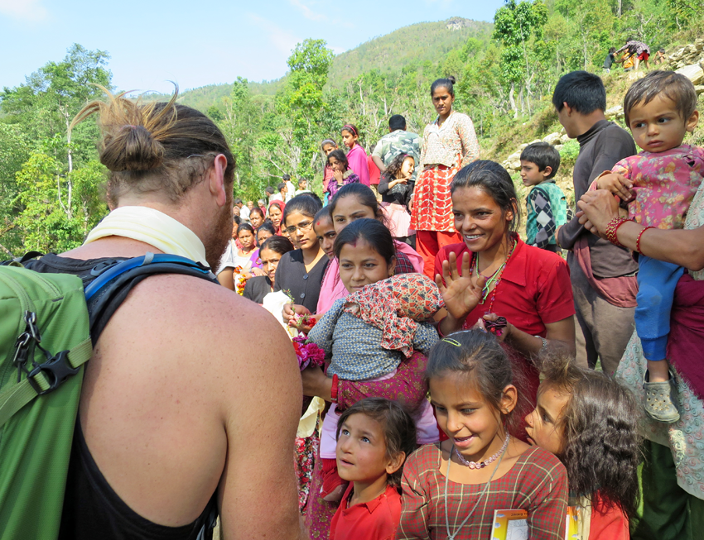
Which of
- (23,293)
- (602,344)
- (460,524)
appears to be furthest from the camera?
(602,344)

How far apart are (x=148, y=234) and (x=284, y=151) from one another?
121 feet

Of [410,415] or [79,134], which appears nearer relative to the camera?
[410,415]

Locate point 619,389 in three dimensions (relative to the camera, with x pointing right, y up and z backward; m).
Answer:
(1.20, -0.54, -2.10)

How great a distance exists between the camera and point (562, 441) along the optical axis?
2.02 metres

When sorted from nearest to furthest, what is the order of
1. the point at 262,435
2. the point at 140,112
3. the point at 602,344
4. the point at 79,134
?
the point at 262,435 < the point at 140,112 < the point at 602,344 < the point at 79,134

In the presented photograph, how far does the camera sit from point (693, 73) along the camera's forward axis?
11555mm

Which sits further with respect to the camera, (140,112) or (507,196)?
(507,196)

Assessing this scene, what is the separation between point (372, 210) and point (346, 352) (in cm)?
131

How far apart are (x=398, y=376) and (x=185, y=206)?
54.5 inches

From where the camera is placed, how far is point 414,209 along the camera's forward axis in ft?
16.3

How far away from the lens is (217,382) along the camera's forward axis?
1039 millimetres

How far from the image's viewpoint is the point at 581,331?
354cm

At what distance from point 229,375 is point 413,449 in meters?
1.62

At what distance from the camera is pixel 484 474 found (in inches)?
74.0

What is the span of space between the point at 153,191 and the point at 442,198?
3.75 metres

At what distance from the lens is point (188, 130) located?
1.40m

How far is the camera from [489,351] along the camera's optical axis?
2.01 meters

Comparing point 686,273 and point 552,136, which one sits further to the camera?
point 552,136

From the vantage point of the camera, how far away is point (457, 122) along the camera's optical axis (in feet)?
17.5

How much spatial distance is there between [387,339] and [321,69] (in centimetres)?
2878

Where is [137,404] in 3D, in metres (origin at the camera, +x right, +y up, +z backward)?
(-0.45, -0.28, -0.99)

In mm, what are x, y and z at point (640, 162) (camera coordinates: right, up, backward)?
(1413, 527, -2295)
